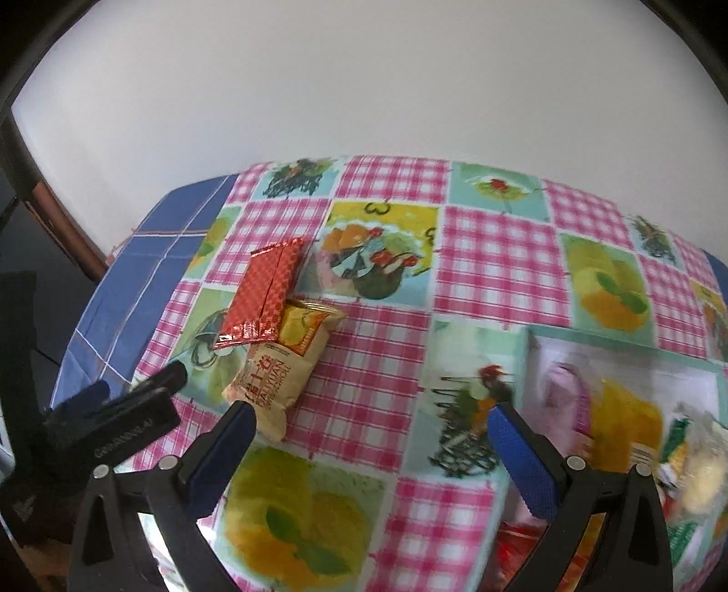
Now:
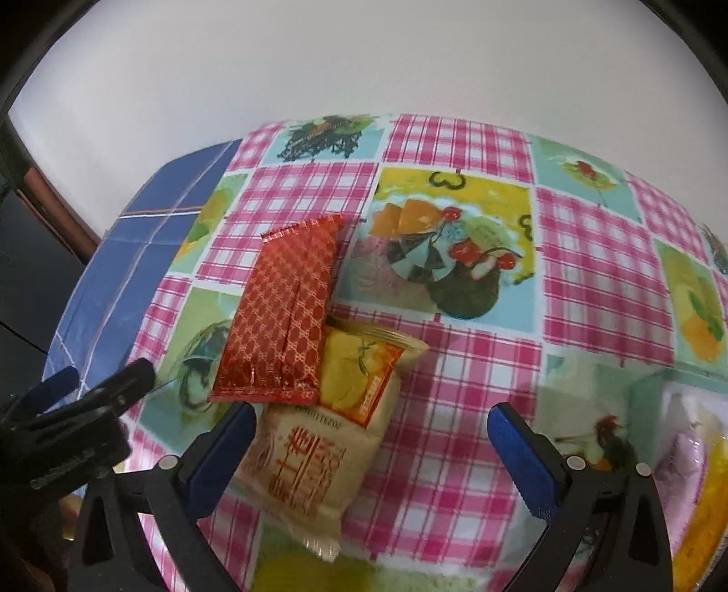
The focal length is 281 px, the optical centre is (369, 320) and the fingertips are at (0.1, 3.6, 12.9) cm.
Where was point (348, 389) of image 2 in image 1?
[294, 335]
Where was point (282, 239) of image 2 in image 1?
[264, 254]
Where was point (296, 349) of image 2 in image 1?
[267, 314]
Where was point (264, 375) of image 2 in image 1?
[248, 329]
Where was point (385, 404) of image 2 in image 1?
[315, 344]
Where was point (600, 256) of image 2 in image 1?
[494, 251]
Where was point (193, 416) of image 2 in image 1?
[200, 371]
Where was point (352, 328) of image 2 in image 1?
[301, 304]
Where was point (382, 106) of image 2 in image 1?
[342, 146]
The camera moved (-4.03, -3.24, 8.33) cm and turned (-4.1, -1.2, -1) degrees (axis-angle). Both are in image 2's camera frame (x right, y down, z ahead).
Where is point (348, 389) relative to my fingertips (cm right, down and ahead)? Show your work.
Same point in image 1: (294, 335)
Lens distortion: small
Corrected for the turn = (294, 335) rotated by (4.1, 1.2, 1) degrees = (300, 314)
Disparity in y = 314 - 389 = -75 px
Pixels from centre = 314 - 320 = -6 px
Depth = (focal length * move down - pixels from centre * move ahead) / disparity = (281 * (-3.24) - (-6) * 8.33) / (-75) = (-910.44 - (-49.98)) / (-75) = -860.46 / (-75) = 11.5 cm
Right of the camera = (x - centre x) * depth / focal length = (348 - 369) * 11.5 / 281 = -0.9 cm
Down from the camera = (y - centre y) * depth / focal length = (389 - 320) * 11.5 / 281 = 2.8 cm
From the fingertips = (right, down, depth) - fingertips = (-0.9, 2.8, 11.5) - (0.1, 3.6, 12.9) = (-1.0, -0.8, -1.4) cm
Between the fingers? maybe
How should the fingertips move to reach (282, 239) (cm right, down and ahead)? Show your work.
Same point in image 1: (264, 254)
Lens distortion: too large to triangulate
Depth ≈ 16.6 cm
Right of the camera ≈ -5.5 cm
Down from the camera ≈ -5.2 cm
From the fingertips = (right, down, depth) - fingertips = (-5.5, -5.2, 16.6) - (0.1, 3.6, 12.9) = (-5.6, -8.8, 3.7) cm
Between the fingers? no
